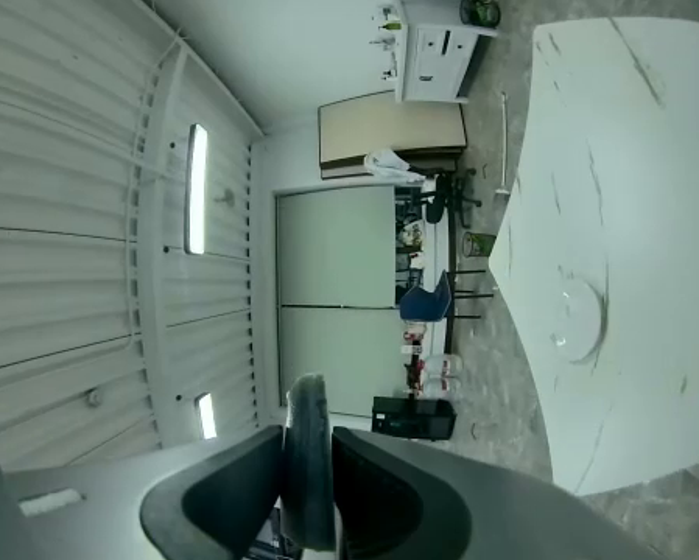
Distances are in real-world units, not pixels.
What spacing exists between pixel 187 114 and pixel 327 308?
3.162m

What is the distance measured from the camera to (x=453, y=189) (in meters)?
2.865

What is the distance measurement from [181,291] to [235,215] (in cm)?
151.5

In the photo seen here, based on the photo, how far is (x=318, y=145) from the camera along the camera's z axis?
3430mm

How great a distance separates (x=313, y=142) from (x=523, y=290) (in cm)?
369.6

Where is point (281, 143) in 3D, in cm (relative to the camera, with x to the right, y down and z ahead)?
(-102.8, -222.0, 350.6)

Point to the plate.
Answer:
[578, 310]

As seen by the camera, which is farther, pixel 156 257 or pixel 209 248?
pixel 209 248

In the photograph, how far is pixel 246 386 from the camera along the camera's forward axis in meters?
3.183

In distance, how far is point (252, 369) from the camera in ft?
11.244

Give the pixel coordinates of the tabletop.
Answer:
(691, 184)

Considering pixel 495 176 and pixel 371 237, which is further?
pixel 371 237

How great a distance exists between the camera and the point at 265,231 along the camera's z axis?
3518 mm

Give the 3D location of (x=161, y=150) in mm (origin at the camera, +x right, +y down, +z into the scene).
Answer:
(-1478, -1137, 1486)

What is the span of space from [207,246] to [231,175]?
120.3 cm

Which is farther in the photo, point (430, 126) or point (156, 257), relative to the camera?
point (430, 126)

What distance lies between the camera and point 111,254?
4.052 feet

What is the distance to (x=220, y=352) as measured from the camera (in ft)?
8.495

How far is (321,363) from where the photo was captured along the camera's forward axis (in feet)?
11.952
